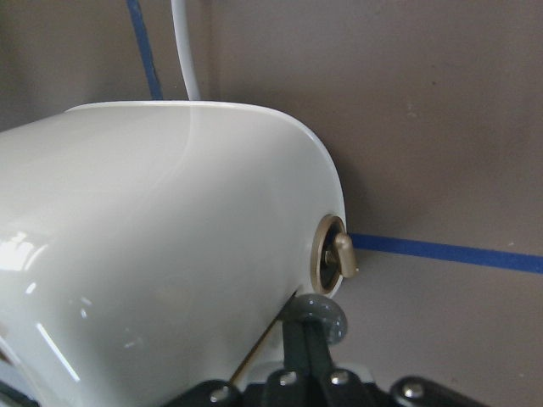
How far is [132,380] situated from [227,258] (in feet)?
0.156

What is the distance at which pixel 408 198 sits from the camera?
0.687 ft

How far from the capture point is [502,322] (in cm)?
21.5

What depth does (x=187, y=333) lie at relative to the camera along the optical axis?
121mm

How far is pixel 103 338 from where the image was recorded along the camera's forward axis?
0.345 ft

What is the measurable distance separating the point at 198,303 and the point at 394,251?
0.138 m

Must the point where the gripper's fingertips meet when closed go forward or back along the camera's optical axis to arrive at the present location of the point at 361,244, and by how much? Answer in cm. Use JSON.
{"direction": "forward", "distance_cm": 7.6}

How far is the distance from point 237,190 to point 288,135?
51mm

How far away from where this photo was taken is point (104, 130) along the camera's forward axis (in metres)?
0.198

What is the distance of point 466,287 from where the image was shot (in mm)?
216

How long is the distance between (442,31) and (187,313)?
15.4cm

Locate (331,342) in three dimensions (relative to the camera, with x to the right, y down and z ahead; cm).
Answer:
(2.2, 5.8, 15.9)

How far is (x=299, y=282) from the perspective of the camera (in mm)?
173

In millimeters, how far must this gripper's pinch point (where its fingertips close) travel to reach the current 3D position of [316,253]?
42

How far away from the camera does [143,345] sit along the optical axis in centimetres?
11.1

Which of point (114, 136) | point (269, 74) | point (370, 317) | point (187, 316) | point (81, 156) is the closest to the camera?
point (187, 316)

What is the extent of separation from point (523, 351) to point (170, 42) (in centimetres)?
27.0

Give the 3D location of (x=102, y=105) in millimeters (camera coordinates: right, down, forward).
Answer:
(-117, -64, 264)

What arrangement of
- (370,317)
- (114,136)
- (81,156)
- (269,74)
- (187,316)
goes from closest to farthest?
(187,316), (81,156), (114,136), (269,74), (370,317)

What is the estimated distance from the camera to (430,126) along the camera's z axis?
0.618 ft

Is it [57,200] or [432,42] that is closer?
[57,200]

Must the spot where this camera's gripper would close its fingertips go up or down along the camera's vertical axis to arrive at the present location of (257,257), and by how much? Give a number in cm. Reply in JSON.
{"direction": "up", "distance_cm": 3.9}

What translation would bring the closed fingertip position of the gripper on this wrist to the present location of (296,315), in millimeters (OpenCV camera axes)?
(-3, -14, -1)

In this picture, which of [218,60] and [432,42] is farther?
[218,60]

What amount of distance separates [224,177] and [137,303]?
5.9 cm

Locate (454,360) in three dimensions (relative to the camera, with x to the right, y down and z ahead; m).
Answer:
(0.109, 0.099, 0.241)
